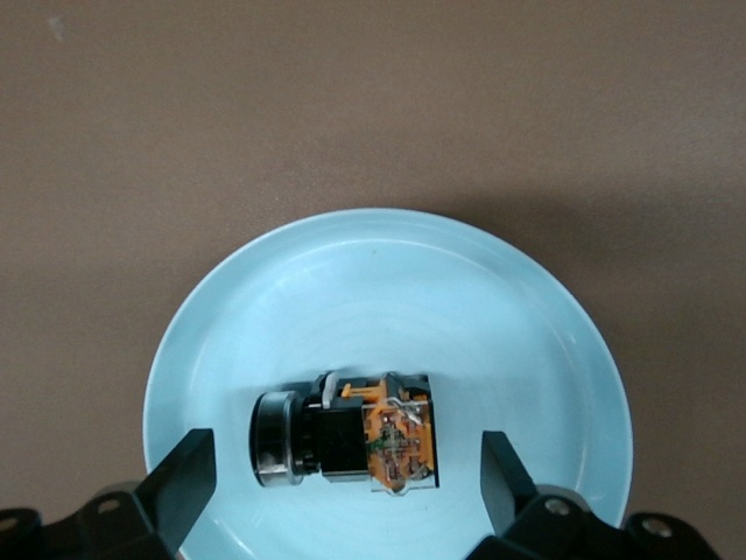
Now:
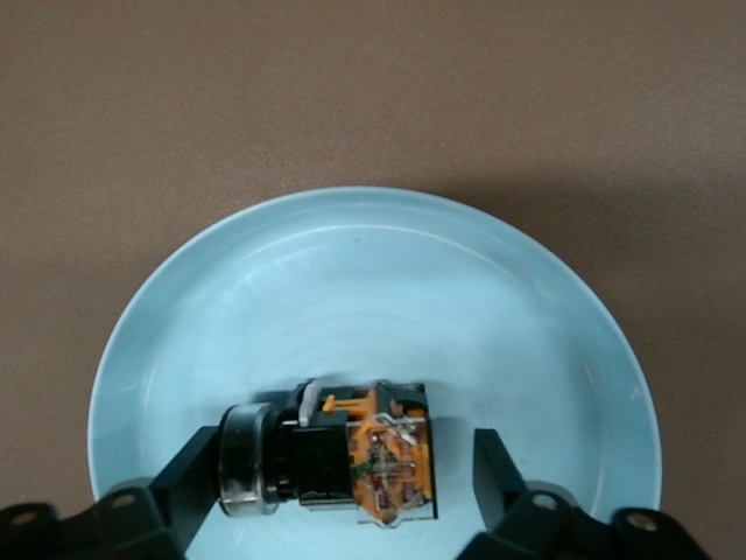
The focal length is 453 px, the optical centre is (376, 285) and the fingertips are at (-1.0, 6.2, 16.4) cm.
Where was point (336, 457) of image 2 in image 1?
[353, 435]
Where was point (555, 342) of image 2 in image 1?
[543, 340]
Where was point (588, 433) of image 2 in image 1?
[570, 418]
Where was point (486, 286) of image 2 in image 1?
[485, 292]
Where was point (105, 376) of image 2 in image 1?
[158, 370]
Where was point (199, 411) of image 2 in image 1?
[236, 397]
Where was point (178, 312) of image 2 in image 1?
[219, 313]
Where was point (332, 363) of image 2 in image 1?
[350, 357]
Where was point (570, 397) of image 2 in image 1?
[556, 387]
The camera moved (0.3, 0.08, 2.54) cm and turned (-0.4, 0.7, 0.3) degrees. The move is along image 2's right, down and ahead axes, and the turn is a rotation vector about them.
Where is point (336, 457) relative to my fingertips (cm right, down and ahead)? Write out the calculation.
Same point in image 1: (353, 435)
Lens distortion: small
Without the rotation = (353, 435) rotated by (0.4, -0.7, -0.3) degrees = (348, 432)
Disparity in y = 432 − 457 = -25 px
Pixels from centre = 432 − 285 = 147 px
Depth = (focal length × move down − pixels from centre × move ahead) / disparity = (453 × 0.08 − 147 × 2.54) / (-25) = (36.24 − 373.38) / (-25) = -337.14 / (-25) = 13.5 cm
Right of the camera = (x − centre x) × depth / focal length = (336 − 376) × 13.5 / 453 = -1.2 cm
Down from the camera = (y − centre y) × depth / focal length = (457 − 285) × 13.5 / 453 = 5.1 cm
From the fingertips = (right, down, depth) − fingertips = (-1.2, 5.1, 13.5) − (-1.0, 6.2, 16.4) = (-0.2, -1.1, -2.9) cm
Between the fingers? maybe
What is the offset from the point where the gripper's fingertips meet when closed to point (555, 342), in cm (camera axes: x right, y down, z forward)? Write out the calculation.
Same point in image 1: (543, 340)
Lens distortion: small
Without the rotation = (543, 340) rotated by (0.4, -0.7, -0.3) degrees = (537, 336)
Disparity in x = 537 − 555 = -18 px
Pixels from centre = 537 − 376 = 161 px
Depth = (focal length × move right − pixels from centre × move ahead) / disparity = (453 × 0.3 − 161 × 2.54) / (-18) = (135.9 − 408.94) / (-18) = -273.04 / (-18) = 15.2 cm
Right of the camera = (x − centre x) × depth / focal length = (555 − 376) × 15.2 / 453 = 6.0 cm
Down from the camera = (y − centre y) × depth / focal length = (342 − 285) × 15.2 / 453 = 1.9 cm
From the fingertips = (right, down, depth) − fingertips = (6.0, 1.9, 15.2) − (-1.0, 6.2, 16.4) = (7.0, -4.3, -1.2) cm
Between the fingers? no
